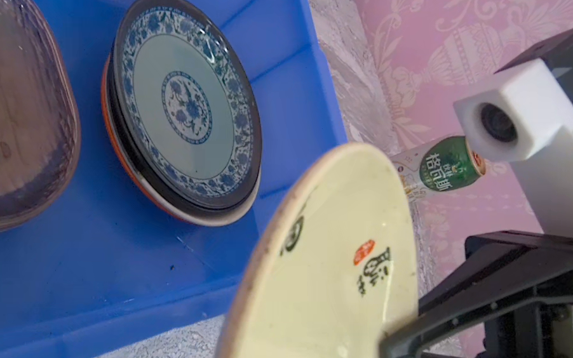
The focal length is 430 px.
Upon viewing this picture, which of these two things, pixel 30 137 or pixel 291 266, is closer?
pixel 291 266

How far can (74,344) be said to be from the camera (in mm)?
140

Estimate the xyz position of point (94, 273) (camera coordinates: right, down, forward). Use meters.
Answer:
(-0.121, 0.056, 0.248)

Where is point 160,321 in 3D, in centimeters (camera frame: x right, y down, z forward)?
(-5.5, 5.7, 17.3)

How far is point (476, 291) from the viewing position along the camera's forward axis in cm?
19.5

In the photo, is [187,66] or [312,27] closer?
[187,66]

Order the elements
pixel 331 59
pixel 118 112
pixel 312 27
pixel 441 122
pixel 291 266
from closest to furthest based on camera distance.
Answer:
pixel 291 266 → pixel 118 112 → pixel 312 27 → pixel 331 59 → pixel 441 122

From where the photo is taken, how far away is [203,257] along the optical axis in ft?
1.073

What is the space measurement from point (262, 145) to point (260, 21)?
0.329 ft

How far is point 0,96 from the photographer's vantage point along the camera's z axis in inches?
8.46

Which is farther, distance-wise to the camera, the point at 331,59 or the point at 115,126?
the point at 331,59

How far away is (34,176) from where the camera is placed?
211 millimetres

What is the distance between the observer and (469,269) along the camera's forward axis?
0.213 m

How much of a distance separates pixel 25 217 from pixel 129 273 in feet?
0.296

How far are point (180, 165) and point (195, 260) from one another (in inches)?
2.78

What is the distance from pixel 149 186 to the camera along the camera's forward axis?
0.265 metres

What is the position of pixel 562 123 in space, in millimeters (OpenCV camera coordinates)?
(102, -18, 193)

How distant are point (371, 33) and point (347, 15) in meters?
0.115

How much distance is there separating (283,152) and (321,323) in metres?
0.236

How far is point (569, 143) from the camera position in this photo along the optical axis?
19.6 cm

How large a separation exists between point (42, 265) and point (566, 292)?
0.821ft

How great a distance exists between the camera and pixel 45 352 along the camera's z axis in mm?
130

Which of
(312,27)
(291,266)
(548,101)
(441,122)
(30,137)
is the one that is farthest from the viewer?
(441,122)
